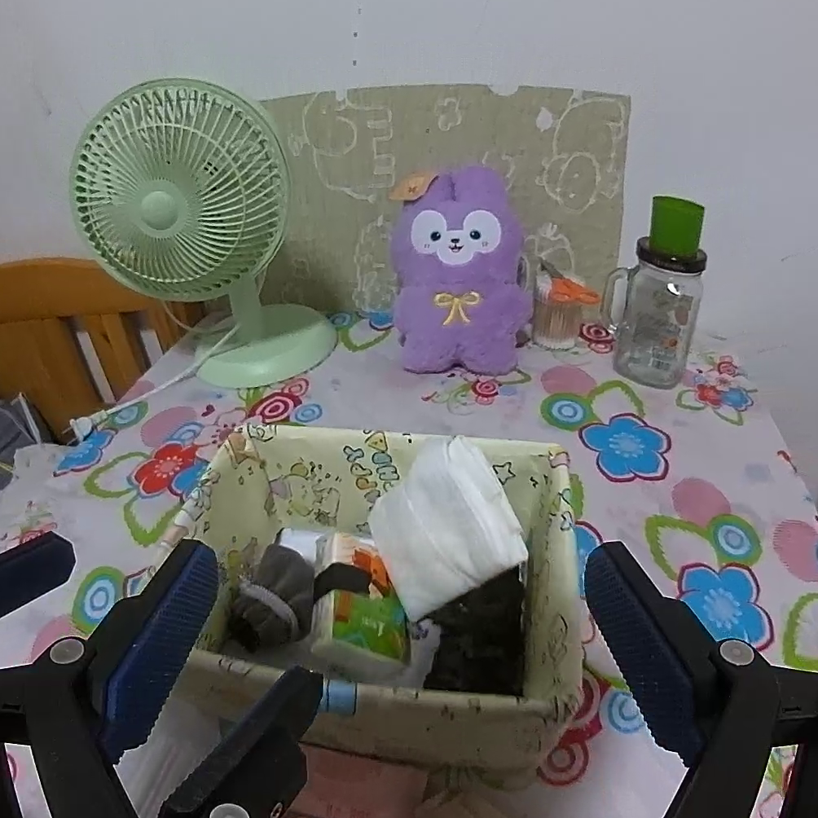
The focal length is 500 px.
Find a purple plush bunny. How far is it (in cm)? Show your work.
Location: (458, 276)
Edges: (395, 272), (518, 269)
Apparent span = √((518 - 395)² + (272 - 269)²) = 123 px
True span ≈ 12.6 cm
Depth = focal length × true span / apparent span = 500 × 12.6 / 123 = 51.2 cm
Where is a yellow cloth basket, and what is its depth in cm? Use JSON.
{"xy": [556, 529], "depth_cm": 22.8}
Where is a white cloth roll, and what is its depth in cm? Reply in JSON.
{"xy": [446, 521], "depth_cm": 24.3}
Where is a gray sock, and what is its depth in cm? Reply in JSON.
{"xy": [274, 586], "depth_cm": 26.7}
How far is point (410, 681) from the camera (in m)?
0.251
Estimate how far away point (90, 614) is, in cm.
29.2
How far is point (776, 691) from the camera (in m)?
0.054
